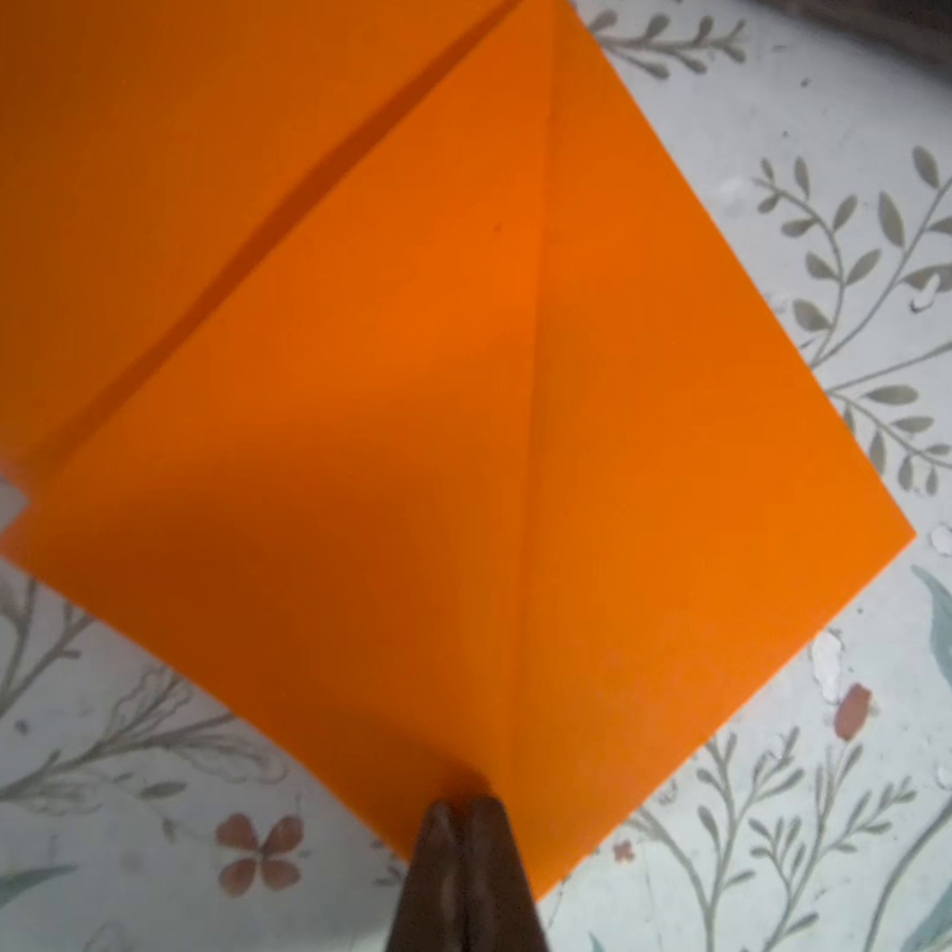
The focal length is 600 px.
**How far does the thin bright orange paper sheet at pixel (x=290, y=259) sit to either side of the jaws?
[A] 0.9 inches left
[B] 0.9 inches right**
[A]

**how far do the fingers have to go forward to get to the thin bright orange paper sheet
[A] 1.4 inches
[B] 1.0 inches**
[B]

